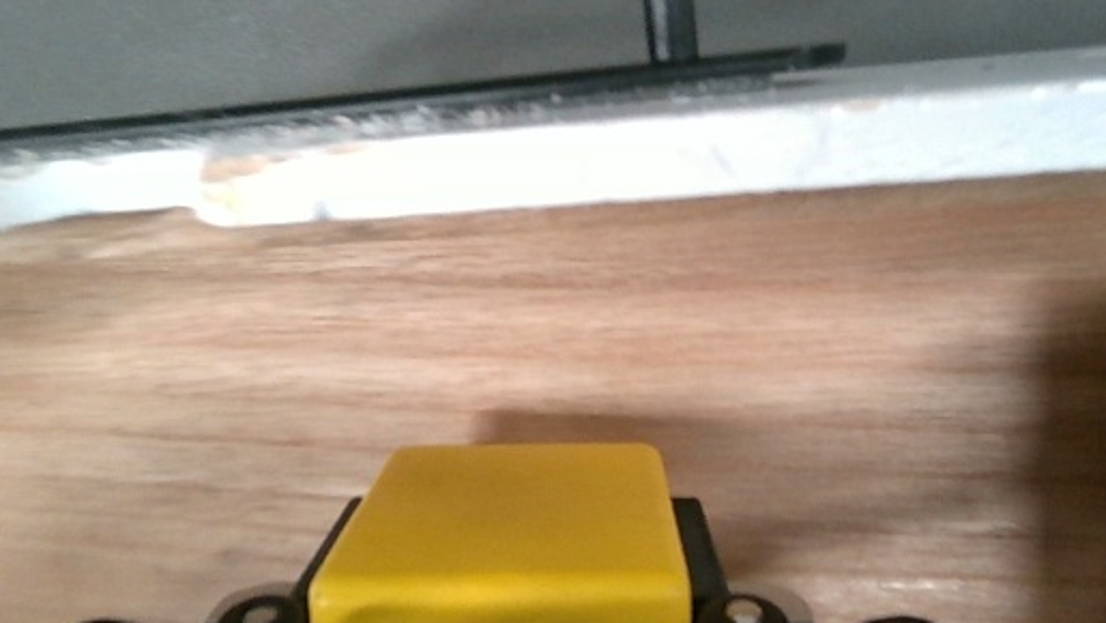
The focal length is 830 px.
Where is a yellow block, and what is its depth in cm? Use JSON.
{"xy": [501, 593], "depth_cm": 10.4}
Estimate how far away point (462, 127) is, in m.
0.089
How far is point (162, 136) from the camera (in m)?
0.115
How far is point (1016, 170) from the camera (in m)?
0.079
